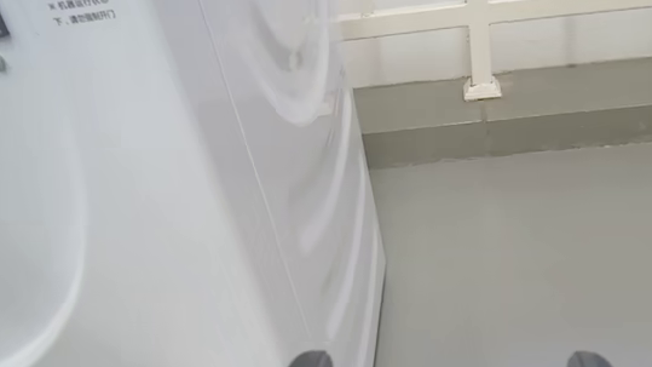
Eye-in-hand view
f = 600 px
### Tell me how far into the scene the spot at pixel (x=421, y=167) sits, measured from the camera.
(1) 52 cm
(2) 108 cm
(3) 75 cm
(2) 108 cm

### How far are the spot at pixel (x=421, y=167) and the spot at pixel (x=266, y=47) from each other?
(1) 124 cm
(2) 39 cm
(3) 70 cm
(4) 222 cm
(3) 70 cm

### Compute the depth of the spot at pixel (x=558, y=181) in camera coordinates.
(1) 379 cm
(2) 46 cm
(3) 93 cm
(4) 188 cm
(3) 93 cm

